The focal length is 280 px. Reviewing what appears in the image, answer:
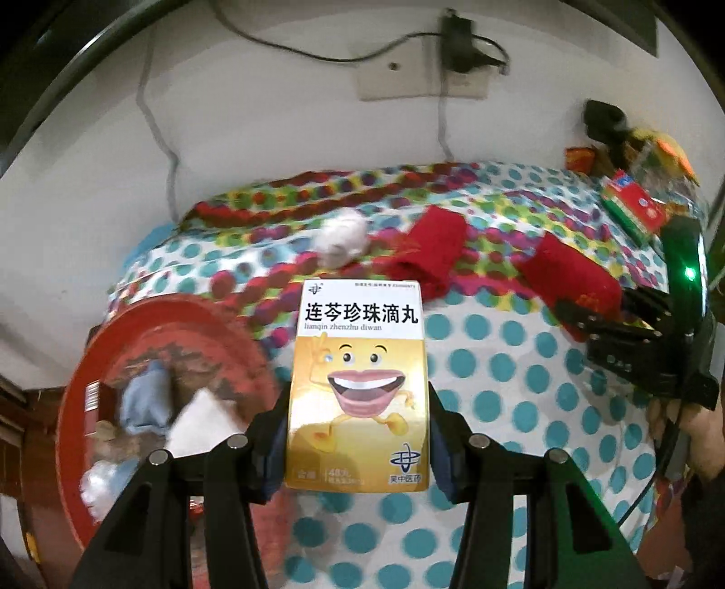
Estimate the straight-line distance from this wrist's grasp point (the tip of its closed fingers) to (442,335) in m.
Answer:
0.12

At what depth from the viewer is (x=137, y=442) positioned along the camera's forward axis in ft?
0.63

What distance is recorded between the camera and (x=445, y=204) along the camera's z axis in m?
0.31

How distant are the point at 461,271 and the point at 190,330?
0.28 metres

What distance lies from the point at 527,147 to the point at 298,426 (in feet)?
1.57

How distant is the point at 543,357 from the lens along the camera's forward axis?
0.642ft

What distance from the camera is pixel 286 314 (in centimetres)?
25.1

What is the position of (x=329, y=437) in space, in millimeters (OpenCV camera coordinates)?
(-10, 43, 89)

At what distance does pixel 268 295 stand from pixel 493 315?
214 mm

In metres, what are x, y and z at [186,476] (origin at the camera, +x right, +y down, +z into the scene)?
(-0.052, 0.050, 0.062)

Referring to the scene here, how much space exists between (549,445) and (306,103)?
0.42 metres

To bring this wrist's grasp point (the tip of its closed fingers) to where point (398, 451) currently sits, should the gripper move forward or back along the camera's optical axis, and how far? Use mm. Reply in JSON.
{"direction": "back", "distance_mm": 42}

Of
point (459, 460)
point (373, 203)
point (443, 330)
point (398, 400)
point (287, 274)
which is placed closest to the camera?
point (459, 460)

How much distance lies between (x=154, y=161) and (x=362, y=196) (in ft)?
0.98

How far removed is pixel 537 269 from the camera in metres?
0.22

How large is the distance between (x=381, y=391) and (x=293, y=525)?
14.6 centimetres

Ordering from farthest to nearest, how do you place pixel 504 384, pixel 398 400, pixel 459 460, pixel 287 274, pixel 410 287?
pixel 287 274
pixel 504 384
pixel 410 287
pixel 398 400
pixel 459 460

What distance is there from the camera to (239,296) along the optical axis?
0.888 ft

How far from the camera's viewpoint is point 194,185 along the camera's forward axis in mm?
310

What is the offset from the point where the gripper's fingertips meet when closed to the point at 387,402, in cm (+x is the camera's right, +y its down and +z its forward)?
(1.1, -0.3, -3.5)

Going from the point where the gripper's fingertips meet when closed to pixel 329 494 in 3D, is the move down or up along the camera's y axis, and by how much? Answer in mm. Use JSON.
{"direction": "down", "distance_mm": 93}

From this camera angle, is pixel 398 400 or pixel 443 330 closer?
pixel 398 400

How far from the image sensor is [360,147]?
321mm

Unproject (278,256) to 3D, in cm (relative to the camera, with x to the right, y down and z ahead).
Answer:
(-8.5, -6.1, 28.6)

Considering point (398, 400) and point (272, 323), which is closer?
point (398, 400)

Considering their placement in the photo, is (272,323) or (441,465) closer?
(441,465)

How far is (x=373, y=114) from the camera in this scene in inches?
11.10
